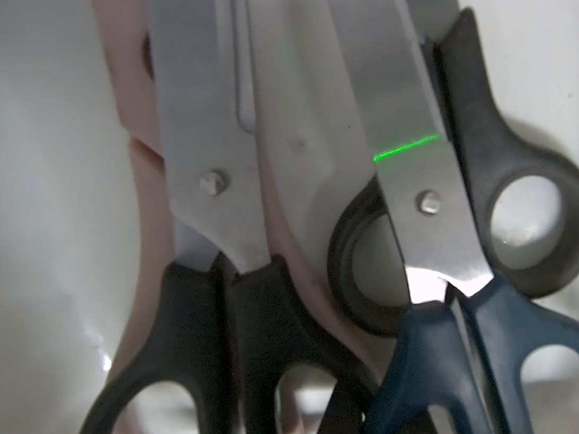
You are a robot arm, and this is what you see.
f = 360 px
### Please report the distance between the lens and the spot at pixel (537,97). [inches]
2.6

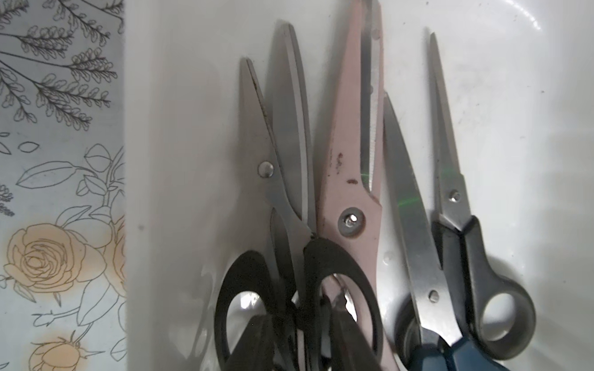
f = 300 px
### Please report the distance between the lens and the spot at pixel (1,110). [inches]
4.2

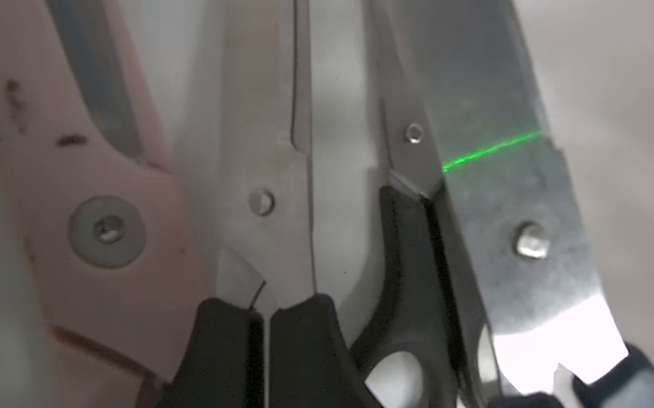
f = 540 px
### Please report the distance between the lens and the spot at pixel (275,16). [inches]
4.4

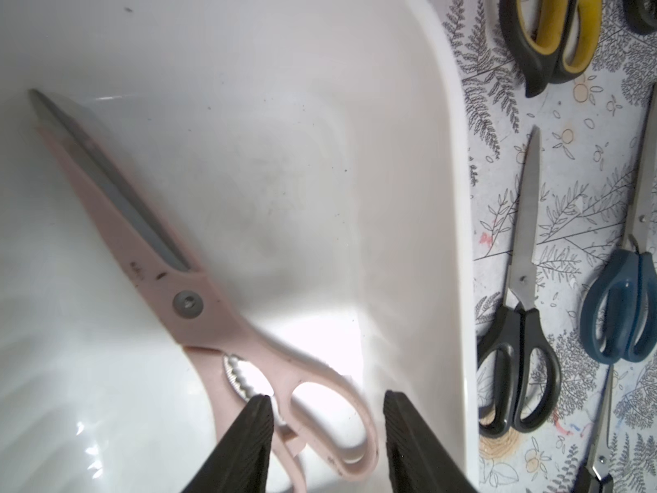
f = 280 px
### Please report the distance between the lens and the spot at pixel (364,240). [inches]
5.2

